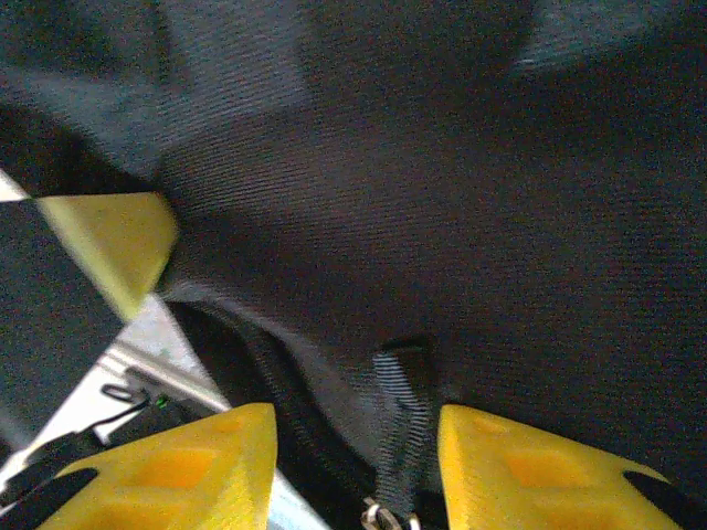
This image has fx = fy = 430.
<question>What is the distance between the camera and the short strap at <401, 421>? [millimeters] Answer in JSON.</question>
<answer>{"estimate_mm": 95}</answer>
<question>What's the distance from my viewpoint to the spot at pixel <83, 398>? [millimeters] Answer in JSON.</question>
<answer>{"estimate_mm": 559}</answer>
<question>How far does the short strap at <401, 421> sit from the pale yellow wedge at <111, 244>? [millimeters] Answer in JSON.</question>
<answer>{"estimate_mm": 83}</answer>
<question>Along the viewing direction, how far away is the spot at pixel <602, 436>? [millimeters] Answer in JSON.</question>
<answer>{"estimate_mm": 79}</answer>
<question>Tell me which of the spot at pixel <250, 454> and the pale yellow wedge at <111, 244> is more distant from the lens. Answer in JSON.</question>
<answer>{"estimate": "pale yellow wedge at <111, 244>"}</answer>
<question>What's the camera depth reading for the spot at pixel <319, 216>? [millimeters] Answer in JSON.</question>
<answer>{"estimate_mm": 95}</answer>
